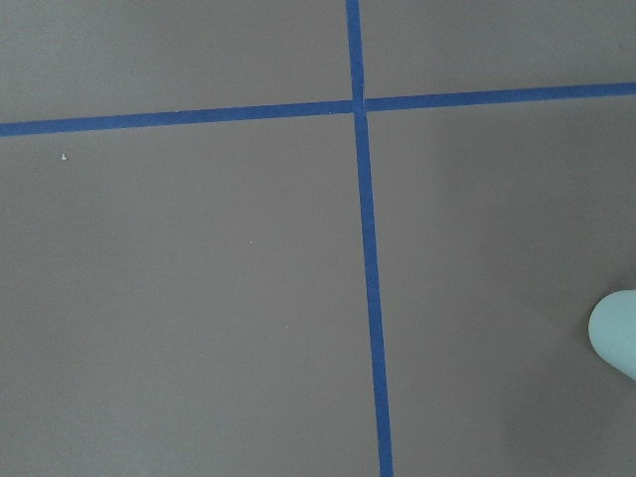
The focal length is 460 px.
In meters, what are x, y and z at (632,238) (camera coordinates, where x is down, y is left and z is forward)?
(-0.001, -0.237, 0.346)

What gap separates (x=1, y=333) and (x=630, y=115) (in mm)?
501

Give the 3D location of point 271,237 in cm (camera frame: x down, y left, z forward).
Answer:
(-0.3, 3.5, 34.6)

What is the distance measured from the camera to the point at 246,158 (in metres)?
0.346

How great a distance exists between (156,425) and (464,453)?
23.1 cm

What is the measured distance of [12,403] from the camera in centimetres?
34.4

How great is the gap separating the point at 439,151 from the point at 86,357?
0.306 metres

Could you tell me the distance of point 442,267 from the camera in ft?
1.134

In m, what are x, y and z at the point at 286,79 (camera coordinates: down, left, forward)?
(-0.121, 0.024, 0.346)

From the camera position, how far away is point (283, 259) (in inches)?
13.61

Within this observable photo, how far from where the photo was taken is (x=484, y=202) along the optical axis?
0.346 metres

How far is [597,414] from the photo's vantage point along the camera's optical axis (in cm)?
34.5

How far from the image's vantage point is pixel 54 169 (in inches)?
13.60

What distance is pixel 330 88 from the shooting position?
34.6 centimetres

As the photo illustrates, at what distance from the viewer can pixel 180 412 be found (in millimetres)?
344

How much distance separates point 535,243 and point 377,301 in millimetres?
126

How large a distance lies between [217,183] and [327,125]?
93 millimetres

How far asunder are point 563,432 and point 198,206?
323 millimetres
